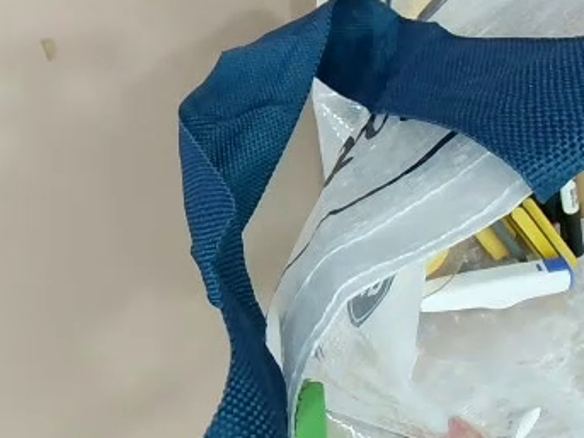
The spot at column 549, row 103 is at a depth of 10.3cm.
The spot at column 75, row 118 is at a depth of 26.6cm.
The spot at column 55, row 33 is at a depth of 25.5cm.
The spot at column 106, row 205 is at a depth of 27.7cm.
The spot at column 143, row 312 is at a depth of 29.1cm.
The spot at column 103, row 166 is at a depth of 27.3cm.
